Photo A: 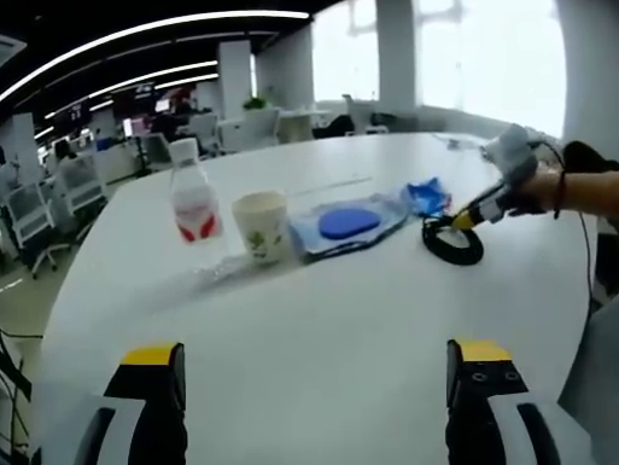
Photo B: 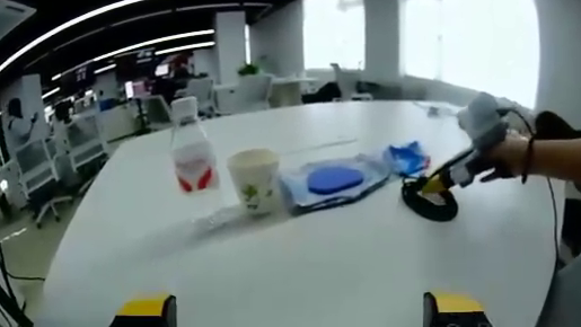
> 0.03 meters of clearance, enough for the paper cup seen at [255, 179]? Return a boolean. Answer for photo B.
False
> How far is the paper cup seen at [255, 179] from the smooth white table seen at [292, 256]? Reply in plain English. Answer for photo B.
Straight-line distance, the paper cup seen at [255, 179] to the smooth white table seen at [292, 256]: 0.110 meters.
